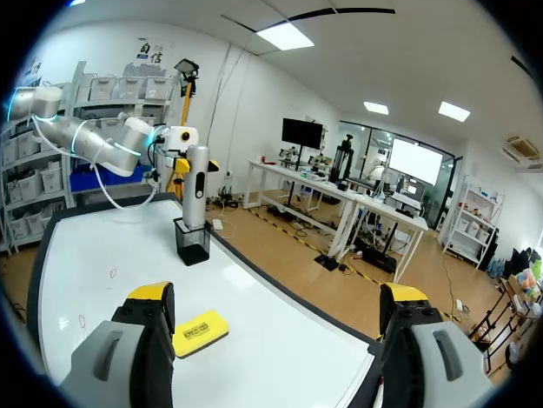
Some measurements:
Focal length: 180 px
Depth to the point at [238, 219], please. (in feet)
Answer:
8.0 feet
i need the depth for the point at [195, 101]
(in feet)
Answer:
7.1 feet
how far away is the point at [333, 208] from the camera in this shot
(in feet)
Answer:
12.6 feet
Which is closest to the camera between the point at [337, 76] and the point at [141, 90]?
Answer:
the point at [141, 90]
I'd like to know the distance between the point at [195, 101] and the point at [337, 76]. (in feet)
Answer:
8.7 feet
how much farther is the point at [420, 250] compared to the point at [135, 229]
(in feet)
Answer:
6.2 feet
